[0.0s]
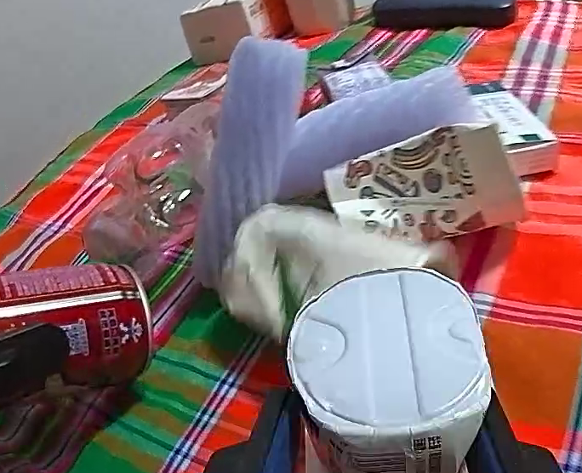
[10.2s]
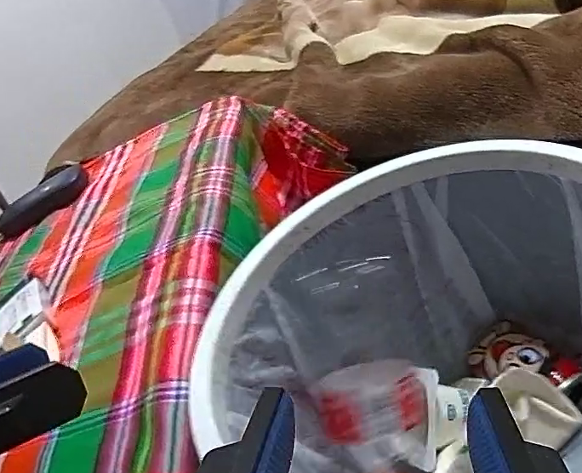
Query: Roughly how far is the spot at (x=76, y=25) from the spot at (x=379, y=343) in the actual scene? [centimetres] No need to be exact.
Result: The Euclidean distance from the spot at (x=76, y=25) to the spot at (x=379, y=343) measures 161 centimetres.
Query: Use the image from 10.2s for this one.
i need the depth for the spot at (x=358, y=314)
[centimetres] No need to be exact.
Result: The camera sees the spot at (x=358, y=314) at a depth of 33 centimetres.
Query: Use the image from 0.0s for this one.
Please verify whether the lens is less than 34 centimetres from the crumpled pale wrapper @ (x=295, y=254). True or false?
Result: true
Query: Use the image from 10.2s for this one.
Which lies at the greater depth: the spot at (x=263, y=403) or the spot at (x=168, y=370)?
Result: Of the spot at (x=263, y=403) and the spot at (x=168, y=370), the one sitting further away is the spot at (x=168, y=370).
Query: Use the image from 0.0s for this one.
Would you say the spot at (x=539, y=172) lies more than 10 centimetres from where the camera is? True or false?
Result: true
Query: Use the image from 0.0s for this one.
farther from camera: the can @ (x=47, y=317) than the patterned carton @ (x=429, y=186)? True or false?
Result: false
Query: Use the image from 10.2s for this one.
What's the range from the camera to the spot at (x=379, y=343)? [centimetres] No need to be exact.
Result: The camera sees the spot at (x=379, y=343) at a depth of 33 centimetres.
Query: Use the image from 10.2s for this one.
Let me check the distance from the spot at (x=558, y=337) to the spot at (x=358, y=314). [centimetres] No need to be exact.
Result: The spot at (x=558, y=337) and the spot at (x=358, y=314) sit about 13 centimetres from each other.
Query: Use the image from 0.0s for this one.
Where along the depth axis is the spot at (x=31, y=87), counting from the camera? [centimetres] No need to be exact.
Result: Seen from the camera, the spot at (x=31, y=87) lies at a depth of 98 centimetres.
